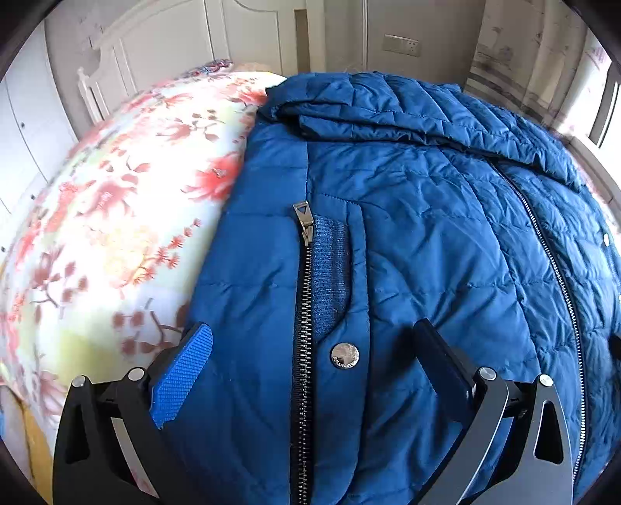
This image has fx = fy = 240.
foreground pick, point (295, 406) vs point (136, 105): point (295, 406)
foreground pick, point (333, 368) vs point (424, 224): point (333, 368)
point (366, 387) → point (333, 368) length: 0.017 m
distance camera to point (259, 428): 0.081 m
estimated depth of point (366, 387): 0.092 m
estimated 3D distance, point (295, 406) to point (424, 224): 0.123 m
point (303, 457) z distance from camera: 0.075 m
